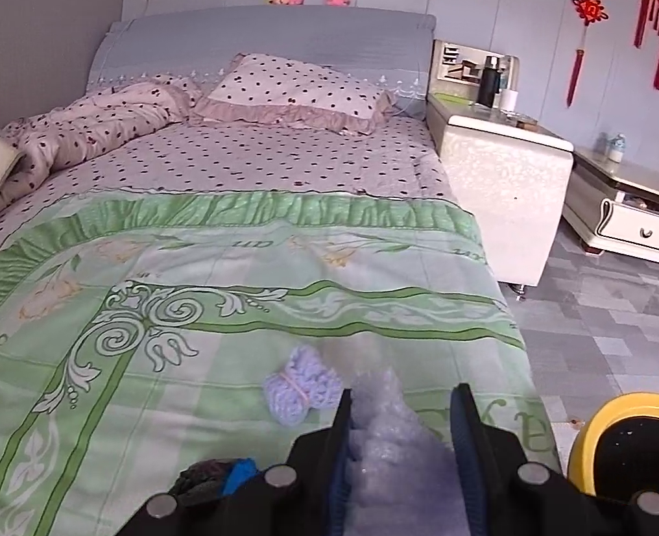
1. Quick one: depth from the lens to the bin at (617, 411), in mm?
Approximately 309 millimetres.
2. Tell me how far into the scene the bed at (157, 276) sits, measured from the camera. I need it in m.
The depth is 0.561 metres.
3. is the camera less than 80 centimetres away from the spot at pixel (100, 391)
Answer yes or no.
yes
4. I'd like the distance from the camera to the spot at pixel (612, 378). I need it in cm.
Approximately 99.8 centimetres.
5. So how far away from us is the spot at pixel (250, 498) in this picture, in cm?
7.0 centimetres or so.
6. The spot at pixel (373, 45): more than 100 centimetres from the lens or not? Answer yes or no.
yes
